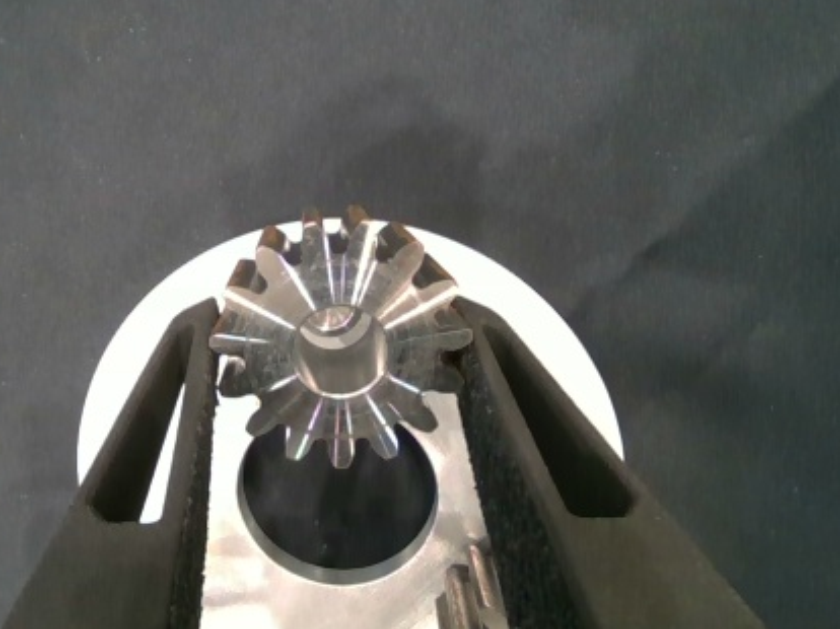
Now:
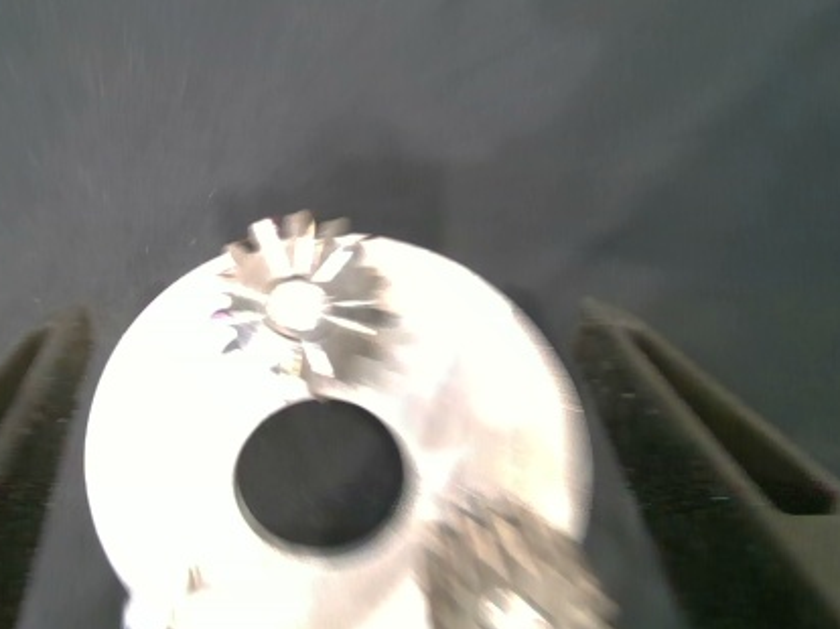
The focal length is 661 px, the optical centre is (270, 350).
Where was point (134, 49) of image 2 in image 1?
[135, 16]
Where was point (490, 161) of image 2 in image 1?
[534, 151]
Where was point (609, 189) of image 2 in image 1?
[670, 186]
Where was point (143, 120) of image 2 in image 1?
[143, 98]
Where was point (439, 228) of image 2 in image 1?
[473, 226]
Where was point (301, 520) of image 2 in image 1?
[310, 541]
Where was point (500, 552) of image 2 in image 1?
hidden
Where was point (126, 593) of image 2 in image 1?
hidden
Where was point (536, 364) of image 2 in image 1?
[578, 382]
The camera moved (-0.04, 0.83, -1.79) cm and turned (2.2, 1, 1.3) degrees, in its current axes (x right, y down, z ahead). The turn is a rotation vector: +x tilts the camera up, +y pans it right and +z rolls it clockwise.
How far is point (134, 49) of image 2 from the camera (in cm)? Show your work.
In image 1: (135, 16)
Lens distortion: small
Corrected for the turn = (135, 16) rotated by (-2.2, -1, -1.3) degrees = (118, 49)
Parallax in x = 118 - 134 = -16 px
Pixels from centre = 118 - 270 = -152 px
Depth = (focal length · move right - pixels from centre · move ahead) / parallax = (661 · (-0.04) - (-152) · (-1.79)) / (-16) = (-26.44 - 272.08) / (-16) = -298.52 / (-16) = 18.7 cm
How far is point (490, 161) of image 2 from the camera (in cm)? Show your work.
In image 1: (534, 151)
Lens distortion: small
Corrected for the turn = (534, 151) rotated by (-2.2, -1, -1.3) degrees = (514, 174)
Parallax in x = 514 - 490 = 24 px
Pixels from centre = 514 - 270 = 244 px
Depth = (focal length · move right - pixels from centre · move ahead) / parallax = (661 · (-0.04) - 244 · (-1.79)) / 24 = (-26.44 - (-436.76)) / 24 = 410.32 / 24 = 17.1 cm
